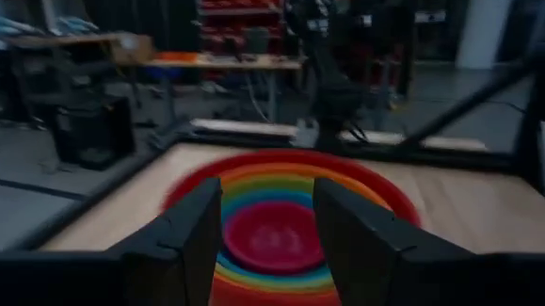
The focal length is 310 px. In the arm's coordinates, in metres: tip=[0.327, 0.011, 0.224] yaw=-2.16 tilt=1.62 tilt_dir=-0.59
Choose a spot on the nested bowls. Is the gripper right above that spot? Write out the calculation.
Nested bowls: pixel (286, 226)
Where the gripper would land: below the picture
Gap right in the picture ≈ 0.040 m
Gap up in the picture ≈ 0.221 m
Picture right, in the arm's axes = (cos(yaw), sin(yaw)) = (cos(-2.16), sin(-2.16)) = (-0.556, -0.831)
Picture up, in the arm's axes = (-sin(yaw), cos(yaw)) = (0.831, -0.556)
Move = gap right · picture right + gap up · picture up = 0.040 · (-0.556, -0.831) + 0.221 · (0.831, -0.556) = (0.161, -0.156) m
Target = tip + move = (0.327, 0.011) + (0.161, -0.156) = (0.488, -0.145) m
Distance to move = √(0.161² + (-0.156)²) = 0.224 m
Lined up (within 0.02 m)? 0.224 ≥ 0.02, so no
